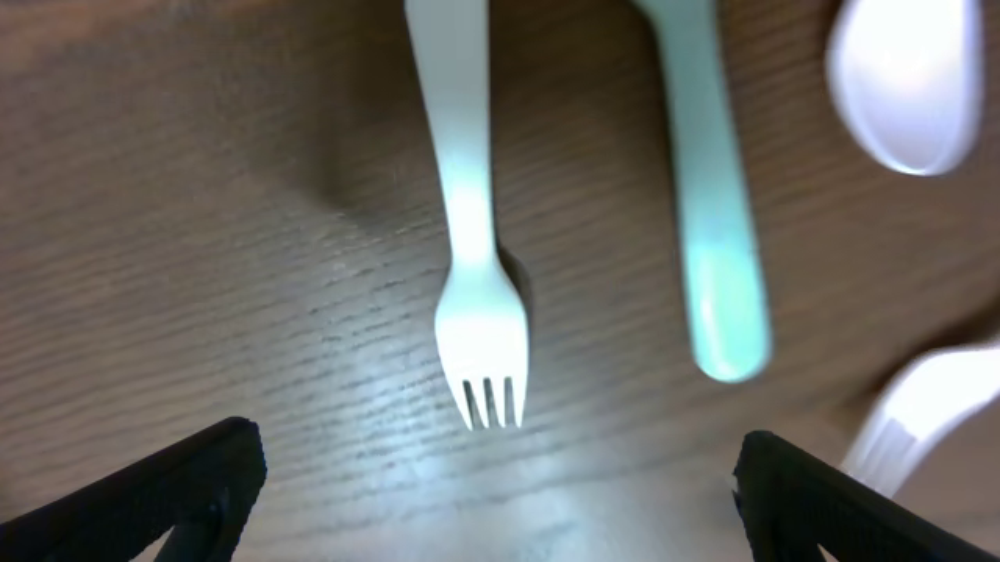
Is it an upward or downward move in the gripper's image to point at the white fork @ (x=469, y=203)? up
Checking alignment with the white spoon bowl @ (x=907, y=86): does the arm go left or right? right
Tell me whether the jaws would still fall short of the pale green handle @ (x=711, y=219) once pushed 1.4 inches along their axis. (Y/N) Y
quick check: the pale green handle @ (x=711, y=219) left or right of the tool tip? right
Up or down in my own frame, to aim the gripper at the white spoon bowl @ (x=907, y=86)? up
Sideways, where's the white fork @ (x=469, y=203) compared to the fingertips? left by 0.3 inches
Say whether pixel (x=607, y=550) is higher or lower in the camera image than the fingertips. lower
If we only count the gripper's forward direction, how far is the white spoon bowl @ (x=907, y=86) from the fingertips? 2.7 inches
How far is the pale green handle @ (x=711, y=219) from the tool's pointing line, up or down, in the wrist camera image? up by 1.1 inches
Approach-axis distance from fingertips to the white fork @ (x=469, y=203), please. 2.6 inches
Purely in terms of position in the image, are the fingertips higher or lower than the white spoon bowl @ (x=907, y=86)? lower
